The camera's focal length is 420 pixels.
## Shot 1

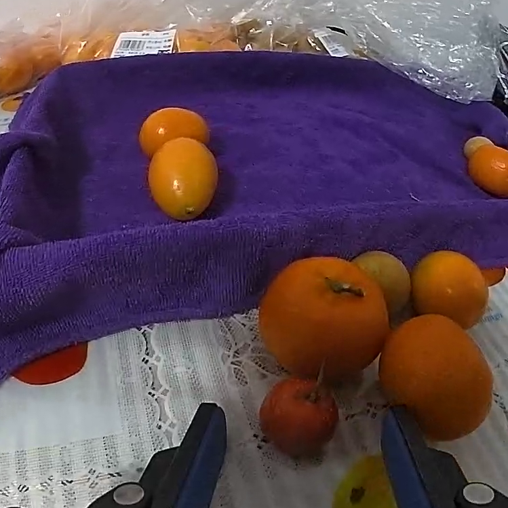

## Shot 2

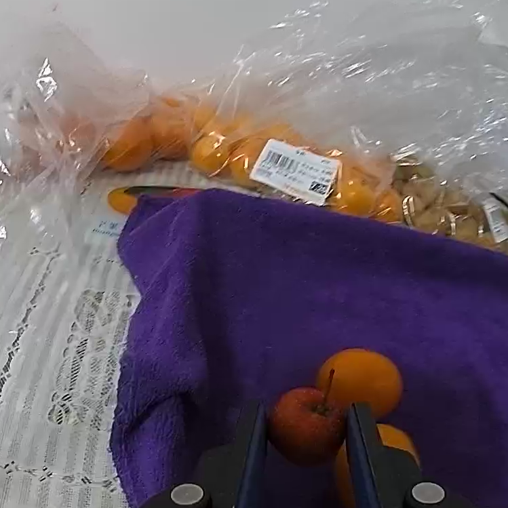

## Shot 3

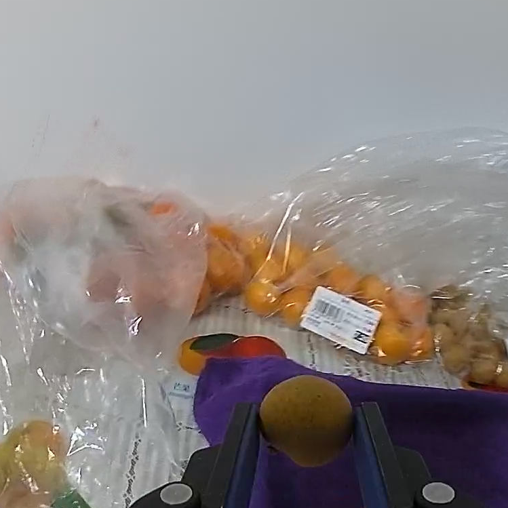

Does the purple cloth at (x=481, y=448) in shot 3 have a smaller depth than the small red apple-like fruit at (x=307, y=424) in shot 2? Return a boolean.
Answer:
False
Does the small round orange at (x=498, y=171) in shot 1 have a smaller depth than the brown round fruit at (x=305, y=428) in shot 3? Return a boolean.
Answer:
False
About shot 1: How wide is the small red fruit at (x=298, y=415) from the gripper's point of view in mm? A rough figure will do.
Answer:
About 23 mm.
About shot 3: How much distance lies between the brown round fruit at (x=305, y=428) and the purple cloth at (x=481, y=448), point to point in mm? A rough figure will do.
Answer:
About 249 mm.
